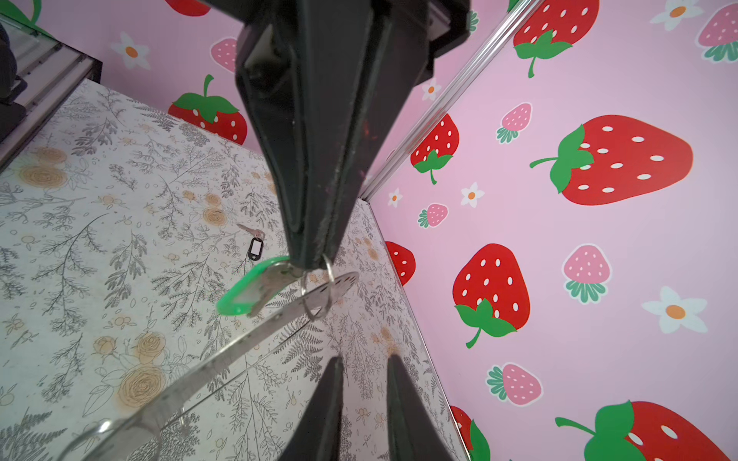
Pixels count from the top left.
**Question:** Tell me if the floral-print table at pixel (79, 239) is nearer to the camera than 0.1 m. Answer yes or no.
**Answer:** No

**Question:** At what distance from the camera does the spot at pixel (123, 417) appear? I need it in m. No need to be exact.
**Answer:** 0.25

**Question:** Which of these is closer to the viewer: the spot at pixel (444, 30) or the black-rimmed pale-centred key tag at pixel (256, 248)?
**Answer:** spot at pixel (444, 30)

